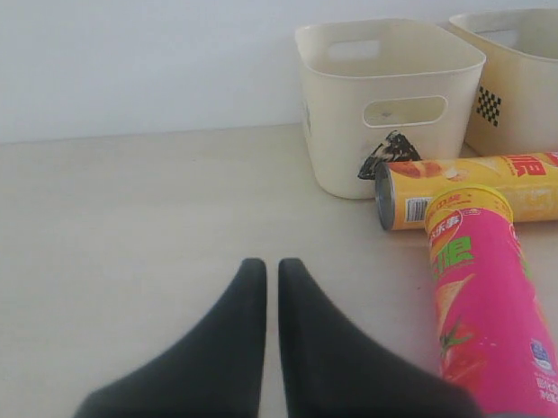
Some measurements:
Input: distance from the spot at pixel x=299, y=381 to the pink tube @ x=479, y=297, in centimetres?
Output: 25.6 cm.
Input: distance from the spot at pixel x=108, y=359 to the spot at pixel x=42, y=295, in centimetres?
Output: 10.7 cm.
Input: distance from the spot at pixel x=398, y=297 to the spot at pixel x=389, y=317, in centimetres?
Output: 2.5 cm.
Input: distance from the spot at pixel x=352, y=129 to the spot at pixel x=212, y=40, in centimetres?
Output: 28.0 cm.
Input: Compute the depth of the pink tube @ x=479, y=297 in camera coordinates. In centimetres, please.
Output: 28.6 cm.
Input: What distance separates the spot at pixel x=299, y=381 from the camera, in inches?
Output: 2.5 in.
